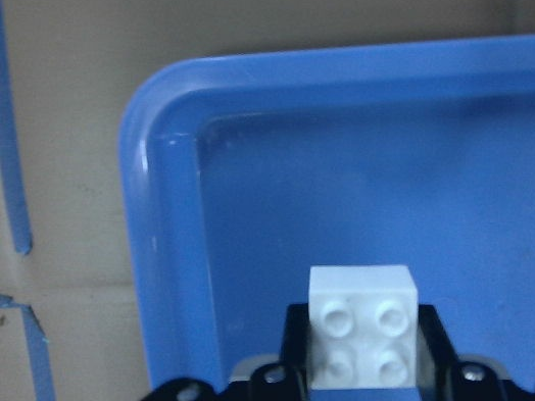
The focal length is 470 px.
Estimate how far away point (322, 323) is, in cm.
13.8
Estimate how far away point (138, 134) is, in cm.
22.2
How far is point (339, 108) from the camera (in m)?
0.227
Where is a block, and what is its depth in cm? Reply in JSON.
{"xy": [361, 306], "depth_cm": 13.9}
